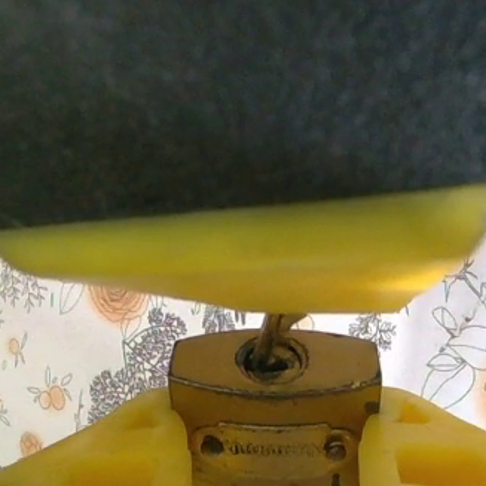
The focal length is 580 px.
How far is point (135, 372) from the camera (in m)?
0.28
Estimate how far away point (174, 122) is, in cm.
3.2
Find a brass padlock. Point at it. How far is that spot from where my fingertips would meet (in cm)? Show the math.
Where the fingertips would meet: at (274, 422), depth ≈ 9.4 cm
Brass padlock: at (274, 425), depth ≈ 7.8 cm
Forward = object depth − fingertip depth = 7.8 − 9.4 = -1.6 cm
Right of the fingertips ≈ 0.0 cm
Down from the fingertips ≈ -0.5 cm
Straight-line distance = √(forward² + right² + down²) = √((-1.6)² + 0.0² + (-0.5)²) = 1.7 cm
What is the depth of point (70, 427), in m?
0.30
